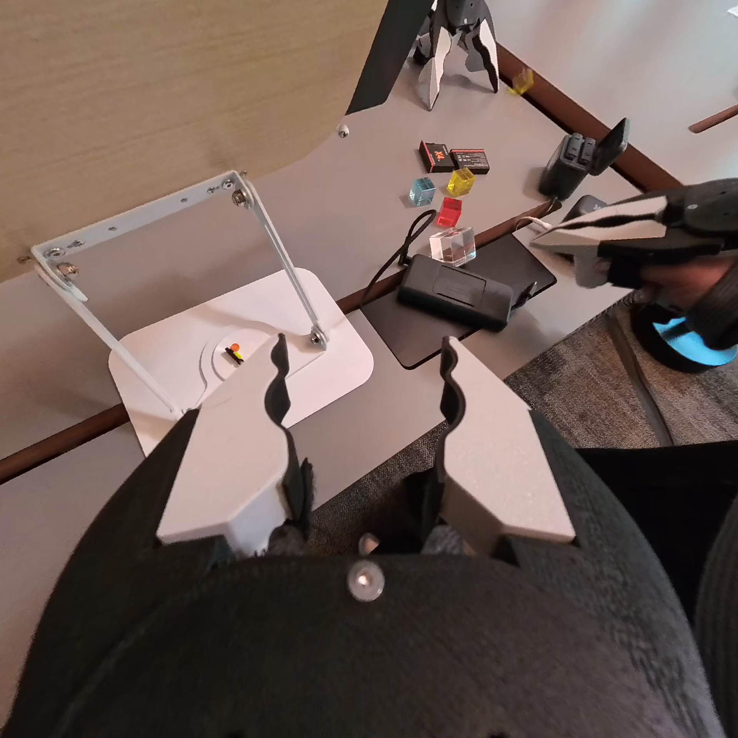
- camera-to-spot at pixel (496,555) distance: 65 millimetres
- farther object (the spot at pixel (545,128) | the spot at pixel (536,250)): the spot at pixel (545,128)
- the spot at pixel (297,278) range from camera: 277 millimetres
